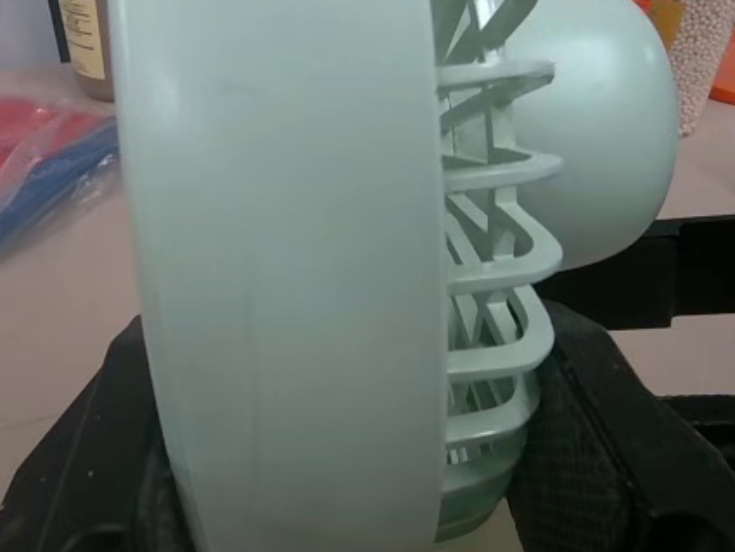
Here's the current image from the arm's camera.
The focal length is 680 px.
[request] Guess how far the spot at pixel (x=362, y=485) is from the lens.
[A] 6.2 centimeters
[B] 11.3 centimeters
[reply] A
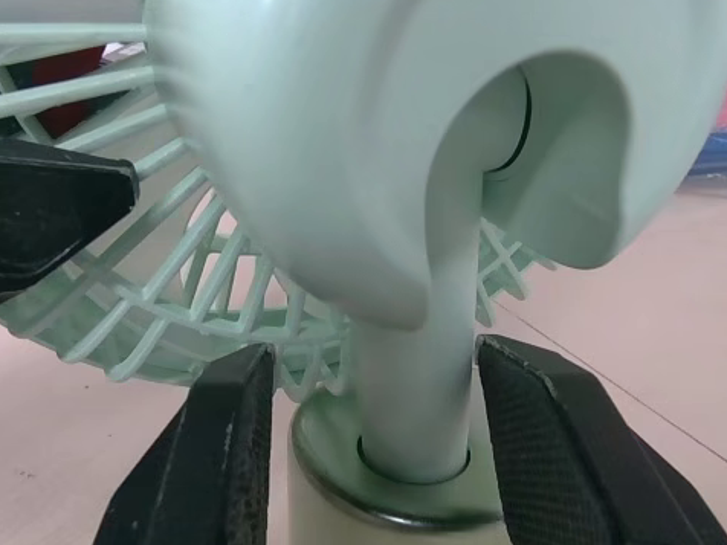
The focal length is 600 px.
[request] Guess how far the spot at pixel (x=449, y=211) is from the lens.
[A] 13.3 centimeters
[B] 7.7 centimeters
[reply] B
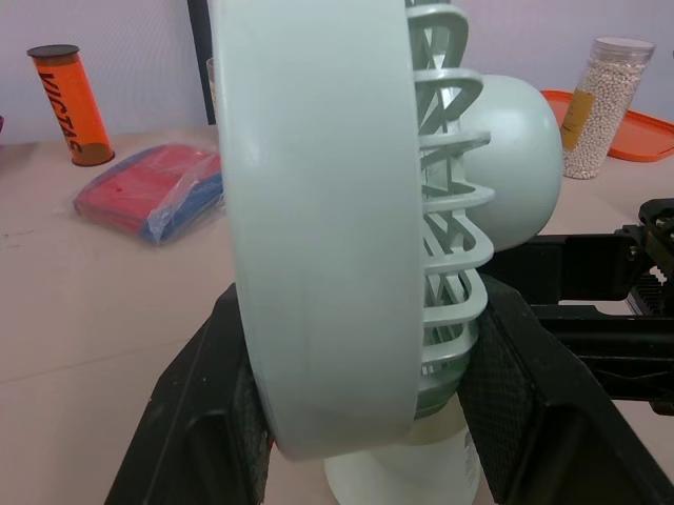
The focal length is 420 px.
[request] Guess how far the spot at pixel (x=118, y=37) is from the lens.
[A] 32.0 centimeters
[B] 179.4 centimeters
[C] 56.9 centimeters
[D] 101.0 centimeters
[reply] C
